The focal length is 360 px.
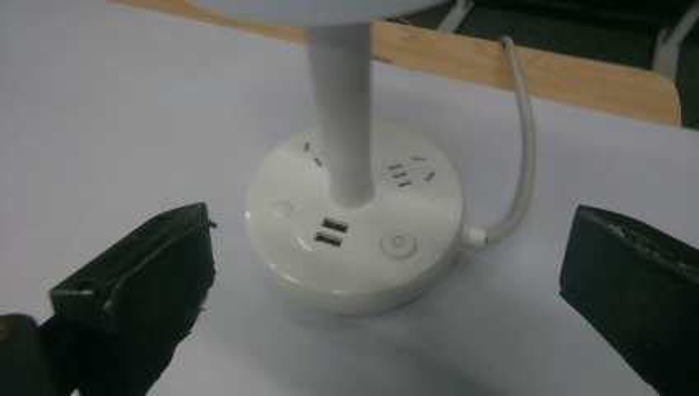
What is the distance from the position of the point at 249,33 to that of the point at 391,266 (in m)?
0.289

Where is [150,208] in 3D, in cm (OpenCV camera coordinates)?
(-12.8, 0.7, 23.1)

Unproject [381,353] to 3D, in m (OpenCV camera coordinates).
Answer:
(0.016, 0.075, 0.171)

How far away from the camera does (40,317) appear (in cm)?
19.2

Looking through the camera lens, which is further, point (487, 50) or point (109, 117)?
point (487, 50)

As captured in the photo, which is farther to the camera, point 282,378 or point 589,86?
point 589,86

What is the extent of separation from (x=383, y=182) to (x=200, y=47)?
255 millimetres

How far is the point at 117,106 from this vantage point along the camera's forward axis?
11.60 inches

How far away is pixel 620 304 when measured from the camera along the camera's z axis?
71mm

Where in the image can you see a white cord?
[528,150]

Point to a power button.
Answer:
(398, 245)

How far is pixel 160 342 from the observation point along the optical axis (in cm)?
6.7

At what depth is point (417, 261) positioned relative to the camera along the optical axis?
16.6 centimetres

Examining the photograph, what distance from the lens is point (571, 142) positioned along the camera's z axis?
242 millimetres

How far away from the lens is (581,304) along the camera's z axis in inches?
3.15

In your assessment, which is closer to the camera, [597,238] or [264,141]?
[597,238]

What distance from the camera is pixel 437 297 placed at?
186 millimetres

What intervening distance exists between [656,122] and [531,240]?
141 millimetres

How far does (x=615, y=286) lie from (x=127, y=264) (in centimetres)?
9.2
